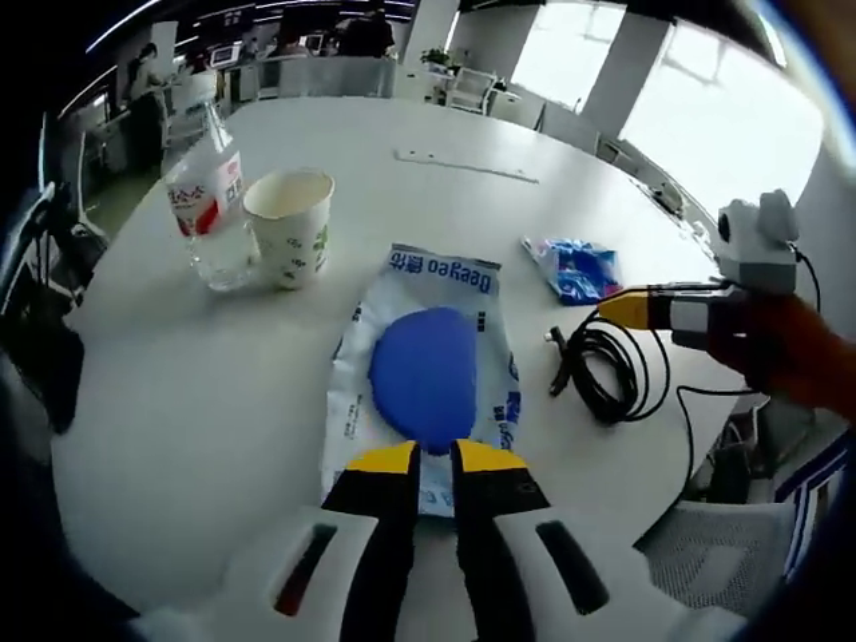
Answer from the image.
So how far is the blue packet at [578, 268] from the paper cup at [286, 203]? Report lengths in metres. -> The distance is about 0.323 metres.
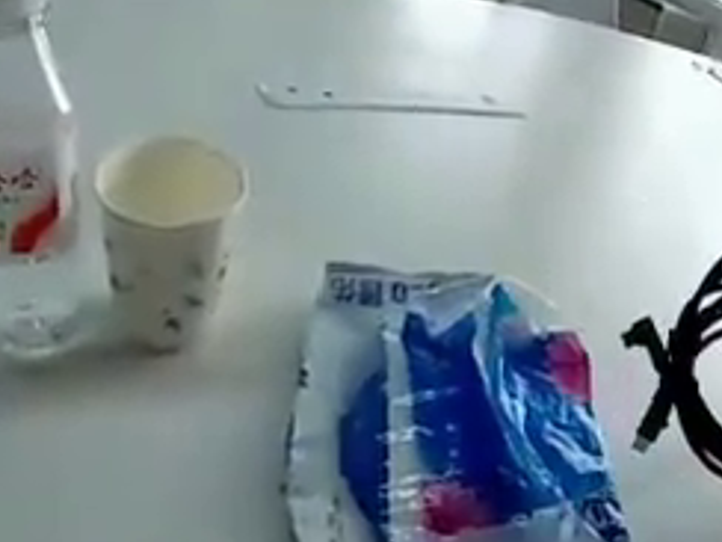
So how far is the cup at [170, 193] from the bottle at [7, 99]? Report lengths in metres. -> The distance is about 0.105 metres.
